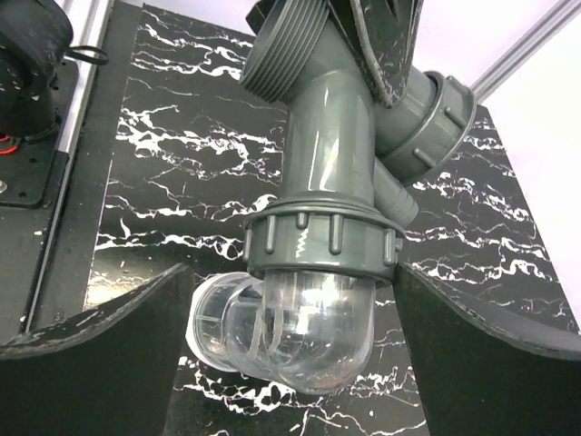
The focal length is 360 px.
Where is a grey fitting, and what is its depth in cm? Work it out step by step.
Location: (420, 132)
Endpoints: (399, 103), (453, 152)
Size in pixels = sqrt((453 - 399)^2 + (152 - 103)^2) = 73 px
Actual size: about 3.7 cm
Depth = focal length * actual size / size in pixels = 360 * 3.7 / 73 = 18.2 cm
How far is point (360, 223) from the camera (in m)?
0.13
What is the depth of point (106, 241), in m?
0.36
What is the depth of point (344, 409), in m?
0.37
